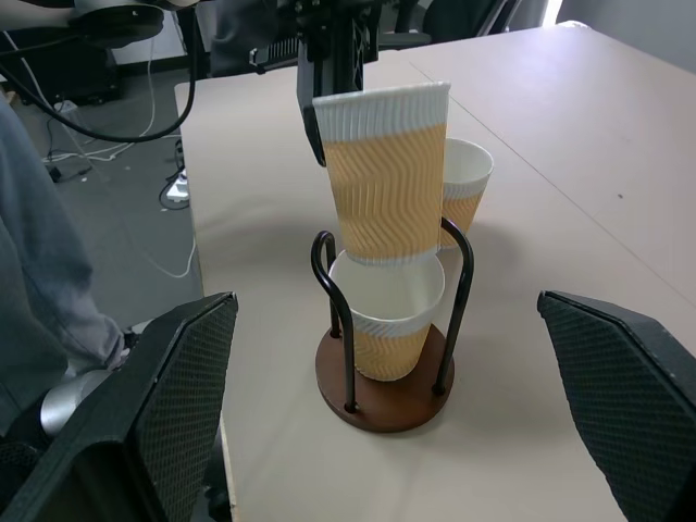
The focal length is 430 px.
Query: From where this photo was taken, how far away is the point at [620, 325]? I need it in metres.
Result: 0.077 m from the camera.
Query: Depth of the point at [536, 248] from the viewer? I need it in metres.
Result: The point at [536, 248] sits about 0.410 m away.
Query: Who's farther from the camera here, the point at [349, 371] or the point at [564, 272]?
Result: It's the point at [564, 272].
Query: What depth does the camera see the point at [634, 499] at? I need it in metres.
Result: Roughly 0.071 m from the viewpoint.
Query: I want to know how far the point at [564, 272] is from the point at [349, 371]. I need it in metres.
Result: I get 0.238 m.
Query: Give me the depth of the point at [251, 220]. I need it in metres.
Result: 0.449 m, roughly.
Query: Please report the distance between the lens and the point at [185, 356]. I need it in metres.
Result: It's 0.074 m away.
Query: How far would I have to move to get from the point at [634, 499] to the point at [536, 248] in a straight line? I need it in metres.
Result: I get 0.368 m.
